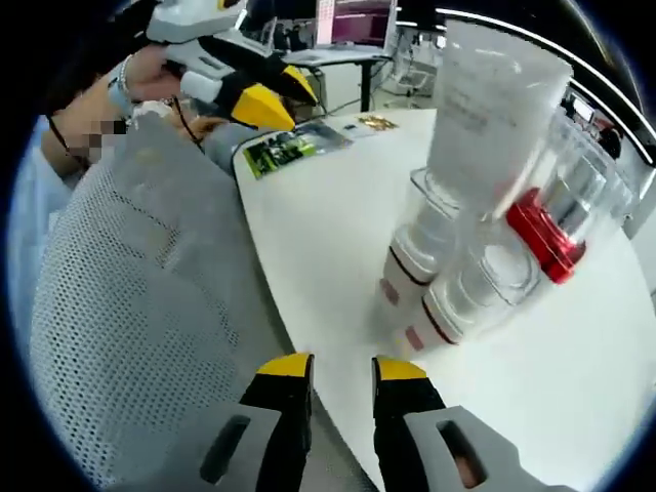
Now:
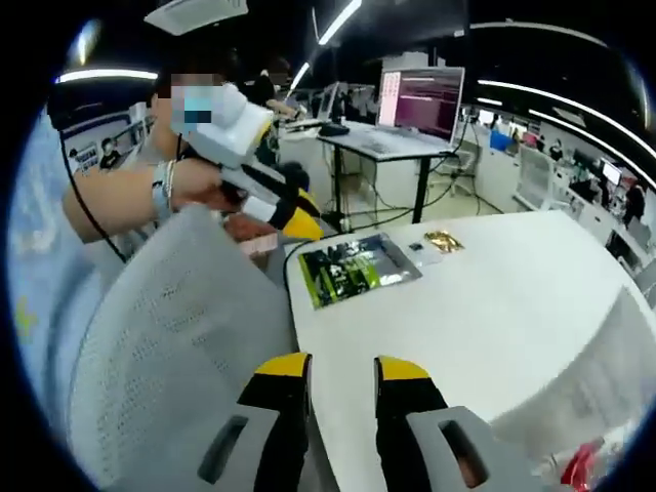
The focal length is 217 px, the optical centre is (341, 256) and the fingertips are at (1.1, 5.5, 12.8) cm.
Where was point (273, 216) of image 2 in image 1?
[218, 95]
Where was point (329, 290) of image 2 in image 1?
[269, 164]
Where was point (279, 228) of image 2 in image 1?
[227, 110]
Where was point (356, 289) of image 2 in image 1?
[293, 158]
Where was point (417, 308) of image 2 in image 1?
[349, 165]
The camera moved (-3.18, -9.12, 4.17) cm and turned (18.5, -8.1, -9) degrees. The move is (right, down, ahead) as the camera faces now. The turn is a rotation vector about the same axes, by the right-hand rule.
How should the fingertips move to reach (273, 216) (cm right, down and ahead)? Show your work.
Match in image 1: (218, 95)
Lens distortion: too large to triangulate
Depth ≈ 21.4 cm
Right of the camera ≈ -7.1 cm
Down from the camera ≈ -4.1 cm
From the fingertips = (right, down, depth) - fingertips = (-7.1, -4.1, 21.4) - (1.1, 5.5, 12.8) = (-8.2, -9.6, 8.6) cm
Between the fingers? no
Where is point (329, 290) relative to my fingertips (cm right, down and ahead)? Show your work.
Match in image 1: (269, 164)
Lens distortion: too large to triangulate
Depth ≈ 28.4 cm
Right of the camera ≈ -1.6 cm
Down from the camera ≈ 4.6 cm
From the fingertips = (right, down, depth) - fingertips = (-1.6, 4.6, 28.4) - (1.1, 5.5, 12.8) = (-2.7, -0.9, 15.6) cm
Between the fingers? no
